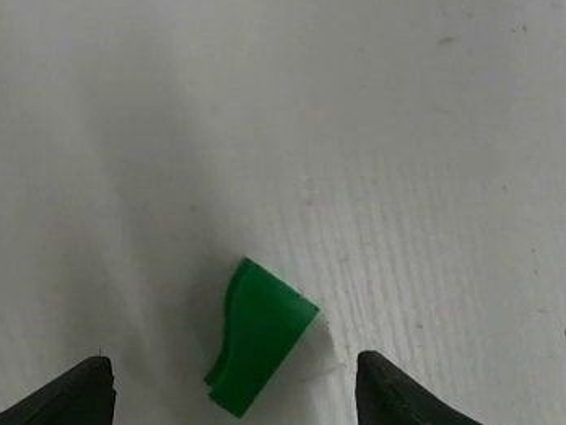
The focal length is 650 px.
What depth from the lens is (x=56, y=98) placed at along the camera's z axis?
0.492 ft

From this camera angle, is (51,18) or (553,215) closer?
(51,18)

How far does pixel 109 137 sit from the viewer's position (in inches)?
6.00

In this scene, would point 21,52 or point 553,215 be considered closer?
point 21,52

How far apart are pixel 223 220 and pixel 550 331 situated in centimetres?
9.4

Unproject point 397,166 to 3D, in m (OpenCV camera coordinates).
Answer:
(0.029, -0.011, 0.166)

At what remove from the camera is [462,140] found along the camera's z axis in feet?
0.55

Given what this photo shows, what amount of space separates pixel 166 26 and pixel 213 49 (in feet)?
0.04

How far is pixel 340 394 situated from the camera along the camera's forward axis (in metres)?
0.17

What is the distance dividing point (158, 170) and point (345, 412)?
3.08 inches

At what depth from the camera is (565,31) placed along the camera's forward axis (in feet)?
0.57

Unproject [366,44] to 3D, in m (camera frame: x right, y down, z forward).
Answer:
(0.020, -0.041, 0.163)

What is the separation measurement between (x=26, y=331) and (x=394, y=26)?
0.12 meters

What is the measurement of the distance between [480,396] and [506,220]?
0.157 feet

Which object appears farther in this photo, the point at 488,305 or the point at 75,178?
the point at 488,305

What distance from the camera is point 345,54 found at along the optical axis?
0.16 meters

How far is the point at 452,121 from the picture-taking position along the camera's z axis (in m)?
0.17

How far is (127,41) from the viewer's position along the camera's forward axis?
0.501 feet

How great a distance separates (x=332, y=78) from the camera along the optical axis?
162 mm

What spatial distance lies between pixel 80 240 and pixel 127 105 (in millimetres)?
34

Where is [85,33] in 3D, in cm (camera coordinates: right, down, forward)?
(-4.5, -4.1, 15.1)
